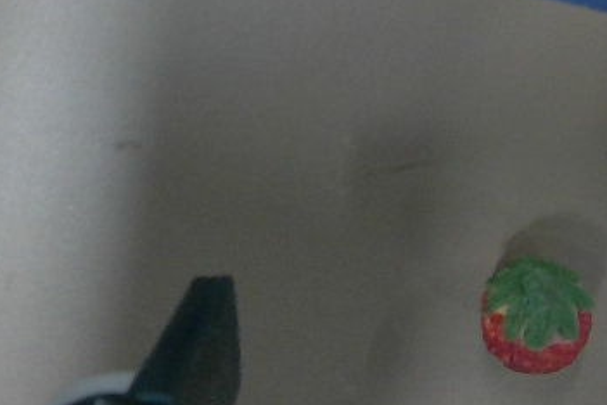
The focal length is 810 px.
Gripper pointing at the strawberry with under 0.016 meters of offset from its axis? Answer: No.
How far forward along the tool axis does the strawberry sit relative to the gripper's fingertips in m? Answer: About 0.052 meters.
